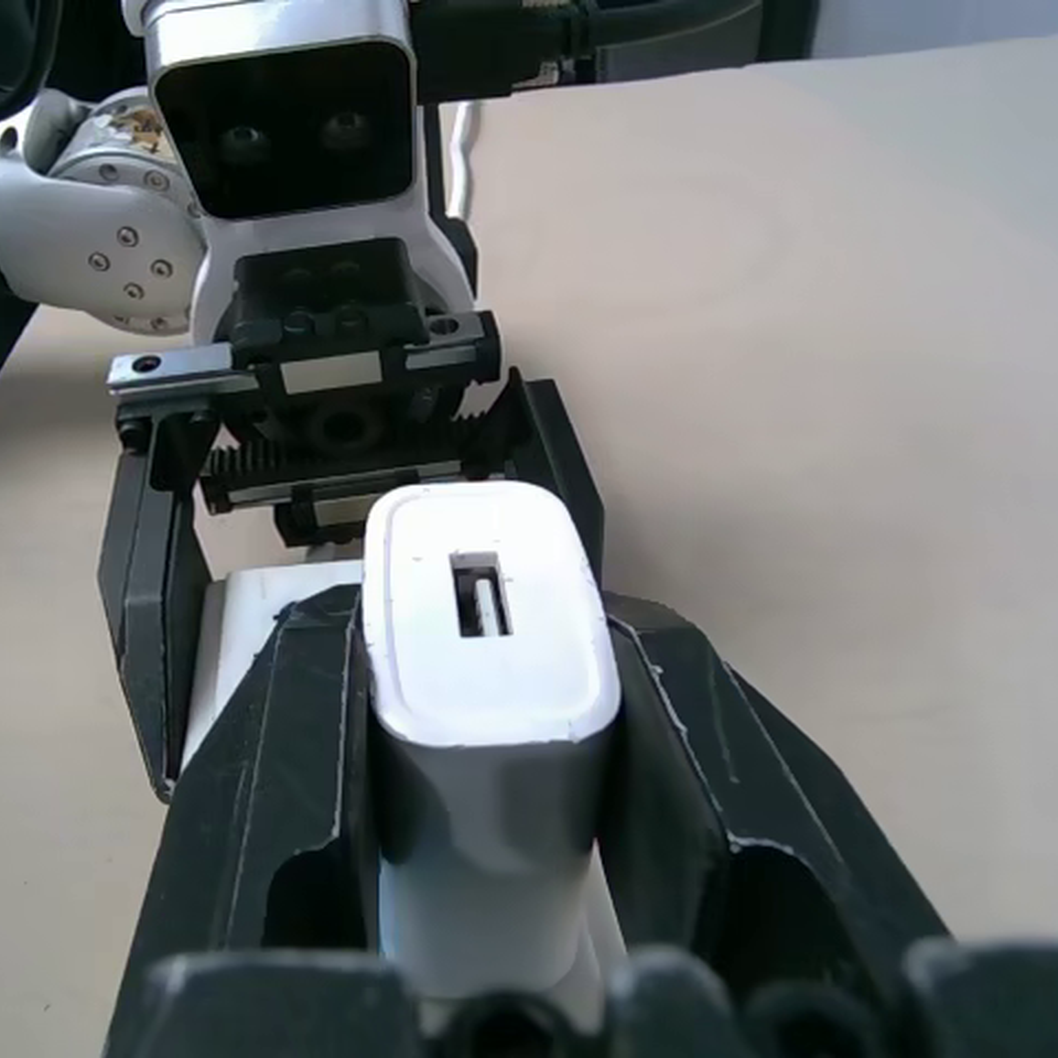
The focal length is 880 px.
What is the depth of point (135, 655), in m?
0.13
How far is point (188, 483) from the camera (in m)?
0.16
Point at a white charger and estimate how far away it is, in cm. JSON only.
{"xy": [488, 644], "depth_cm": 7.6}
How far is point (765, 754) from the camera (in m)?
0.07
